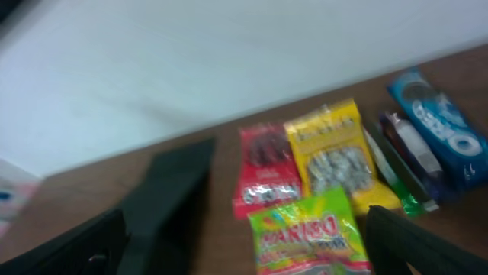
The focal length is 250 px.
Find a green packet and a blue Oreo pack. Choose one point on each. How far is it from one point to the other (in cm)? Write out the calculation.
Green packet: pixel (307, 236), depth: about 30.1 cm
Blue Oreo pack: pixel (458, 145), depth: about 26.8 cm
Offset in the image plane: about 19.2 cm
Depth offset = 30.1 - 26.8 = 3.3 cm
Distance = sqrt(offset in the image plane^2 + depth offset^2) = sqrt(19.2^2 + 3.3^2) = 19.5 cm
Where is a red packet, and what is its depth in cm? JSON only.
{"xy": [270, 182], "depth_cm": 36.7}
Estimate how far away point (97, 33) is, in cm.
47.3
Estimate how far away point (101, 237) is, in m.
0.08
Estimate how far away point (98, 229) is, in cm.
7.8
